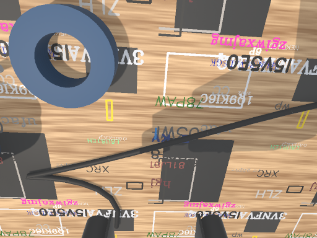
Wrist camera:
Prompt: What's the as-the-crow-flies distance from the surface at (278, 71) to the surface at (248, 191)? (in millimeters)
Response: Looks like 114mm.

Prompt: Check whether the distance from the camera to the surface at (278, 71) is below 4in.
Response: No.

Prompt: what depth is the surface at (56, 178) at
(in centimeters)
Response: Close to 18.9cm.

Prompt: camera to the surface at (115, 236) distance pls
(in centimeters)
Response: About 23.3cm.

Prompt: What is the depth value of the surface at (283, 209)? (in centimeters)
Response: Its depth is about 22.4cm.

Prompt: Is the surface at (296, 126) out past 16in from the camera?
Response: No.

